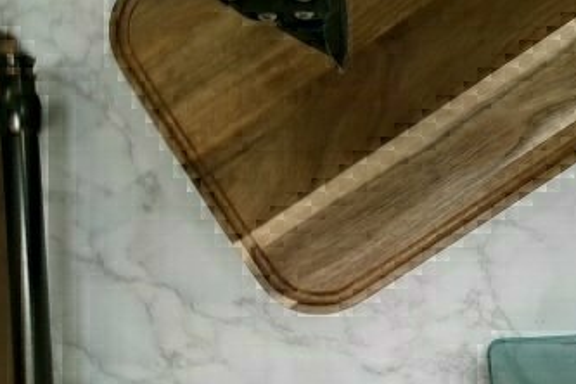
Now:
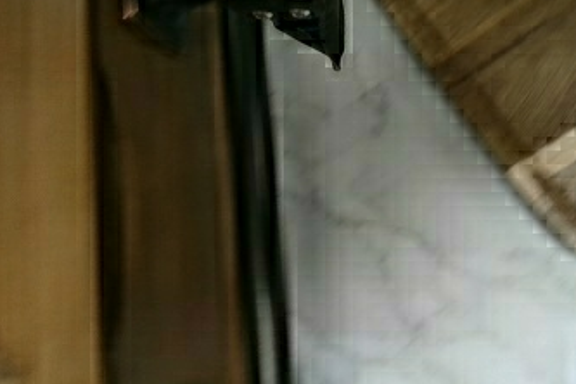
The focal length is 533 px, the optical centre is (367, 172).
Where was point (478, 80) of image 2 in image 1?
[216, 176]
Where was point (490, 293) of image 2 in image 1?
[224, 329]
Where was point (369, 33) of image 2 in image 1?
[143, 132]
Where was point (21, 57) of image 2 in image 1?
out of view
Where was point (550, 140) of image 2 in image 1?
[261, 223]
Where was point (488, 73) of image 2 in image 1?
[223, 171]
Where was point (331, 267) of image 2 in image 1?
[110, 312]
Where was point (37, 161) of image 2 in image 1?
out of view
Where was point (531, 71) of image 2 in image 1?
[253, 172]
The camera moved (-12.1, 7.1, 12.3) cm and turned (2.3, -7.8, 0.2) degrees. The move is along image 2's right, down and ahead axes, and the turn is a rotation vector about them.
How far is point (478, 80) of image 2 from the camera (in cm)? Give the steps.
Match in image 1: (216, 176)
Lens distortion: small
With the camera's turn undone = (216, 176) rotated by (-2.3, 7.8, -0.2) degrees = (292, 197)
Parallax in x = 292 - 478 = -186 px
Pixels from centre = 292 - 367 = -75 px
Depth = (focal length × move right - pixels from centre × move ahead) / parallax = (533 × (-12.1) - (-75) × 12.3) / (-186) = (-6449.3 - (-922.5)) / (-186) = -5526.8 / (-186) = 29.7 cm
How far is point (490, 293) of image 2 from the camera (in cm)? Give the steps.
Match in image 1: (224, 329)
Lens distortion: small
With the camera's turn undone = (224, 329) rotated by (-2.3, 7.8, -0.2) degrees = (299, 348)
Parallax in x = 299 - 490 = -191 px
Pixels from centre = 299 - 367 = -68 px
Depth = (focal length × move right - pixels from centre × move ahead) / parallax = (533 × (-12.1) - (-68) × 12.3) / (-191) = (-6449.3 - (-836.4)) / (-191) = -5612.9 / (-191) = 29.4 cm
